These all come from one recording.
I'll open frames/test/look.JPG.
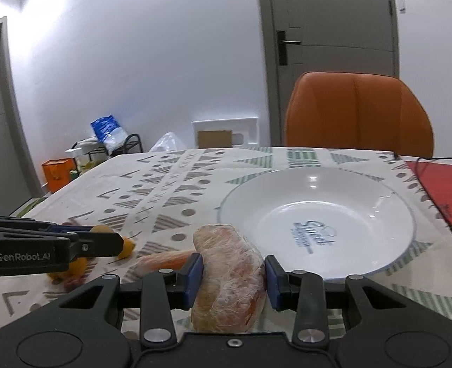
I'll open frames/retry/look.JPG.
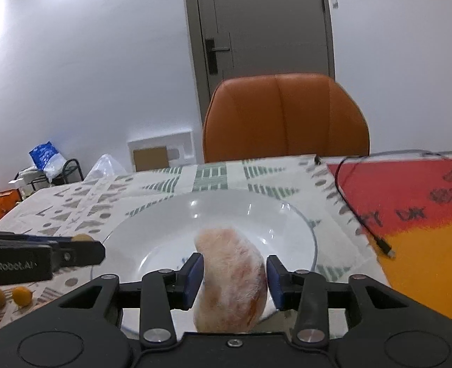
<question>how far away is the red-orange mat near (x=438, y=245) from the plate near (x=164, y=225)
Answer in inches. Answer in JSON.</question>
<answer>{"result_in": 12.7}</answer>
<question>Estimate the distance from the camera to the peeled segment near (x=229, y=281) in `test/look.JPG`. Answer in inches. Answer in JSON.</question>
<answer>{"result_in": 4.8}</answer>
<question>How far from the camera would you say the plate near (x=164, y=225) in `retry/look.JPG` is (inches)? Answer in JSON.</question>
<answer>{"result_in": 11.5}</answer>
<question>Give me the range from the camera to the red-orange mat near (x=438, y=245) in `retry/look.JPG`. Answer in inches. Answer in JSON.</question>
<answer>{"result_in": 8.7}</answer>
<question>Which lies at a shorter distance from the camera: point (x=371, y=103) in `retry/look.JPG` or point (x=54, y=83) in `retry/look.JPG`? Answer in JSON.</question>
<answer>{"result": "point (x=371, y=103) in `retry/look.JPG`"}</answer>
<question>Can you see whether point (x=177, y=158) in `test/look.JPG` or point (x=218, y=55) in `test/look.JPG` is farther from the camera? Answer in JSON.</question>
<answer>{"result": "point (x=218, y=55) in `test/look.JPG`"}</answer>
